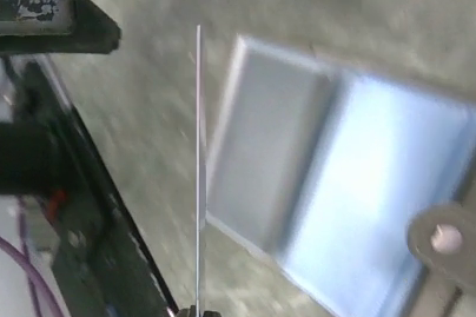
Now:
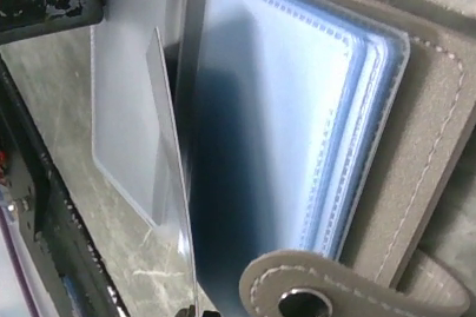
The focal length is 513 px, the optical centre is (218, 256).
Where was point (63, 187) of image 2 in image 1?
[131, 225]
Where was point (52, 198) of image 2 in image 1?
[114, 234]
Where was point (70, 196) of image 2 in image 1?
[138, 232]
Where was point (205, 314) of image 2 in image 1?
on the gripper
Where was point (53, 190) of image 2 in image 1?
[118, 226]
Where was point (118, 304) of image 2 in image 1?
out of view
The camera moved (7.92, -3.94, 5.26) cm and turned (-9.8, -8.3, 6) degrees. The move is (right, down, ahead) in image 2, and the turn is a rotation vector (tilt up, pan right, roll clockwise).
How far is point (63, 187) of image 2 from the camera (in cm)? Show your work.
In image 1: (131, 225)
Lens distortion: small
Without the rotation = (131, 225) rotated by (9.8, 8.3, -6) degrees = (198, 142)
Shift in x = 198 - 63 = 135 px
Pixels from centre = 198 - 218 = -20 px
Depth = (focal length * move right - pixels from centre * move ahead) / shift = (513 * 7.92 - (-20) * 5.26) / 135 = (4062.96 - (-105.2)) / 135 = 4168.16 / 135 = 30.9 cm
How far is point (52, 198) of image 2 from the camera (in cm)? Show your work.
In image 1: (114, 234)
Lens distortion: small
Without the rotation = (114, 234) rotated by (9.8, 8.3, -6) degrees = (182, 153)
Shift in x = 182 - 52 = 130 px
Pixels from centre = 182 - 218 = -36 px
Depth = (focal length * move right - pixels from centre * move ahead) / shift = (513 * 7.92 - (-36) * 5.26) / 130 = (4062.96 - (-189.36)) / 130 = 4252.32 / 130 = 32.7 cm
